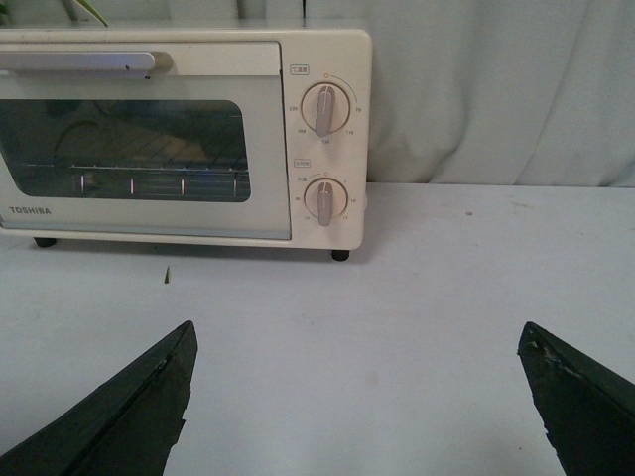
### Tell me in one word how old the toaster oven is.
Unknown

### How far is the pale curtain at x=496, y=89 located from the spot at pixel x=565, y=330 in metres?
0.291 metres

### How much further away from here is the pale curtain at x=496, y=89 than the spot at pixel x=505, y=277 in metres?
0.089 metres

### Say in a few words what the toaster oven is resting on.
On a white tabletop

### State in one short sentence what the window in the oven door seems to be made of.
It seems to be made of dark glass.

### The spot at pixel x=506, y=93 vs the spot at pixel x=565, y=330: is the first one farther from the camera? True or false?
True

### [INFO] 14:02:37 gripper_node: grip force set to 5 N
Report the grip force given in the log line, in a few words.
5 N

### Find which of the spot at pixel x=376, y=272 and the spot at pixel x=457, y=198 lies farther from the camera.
The spot at pixel x=457, y=198

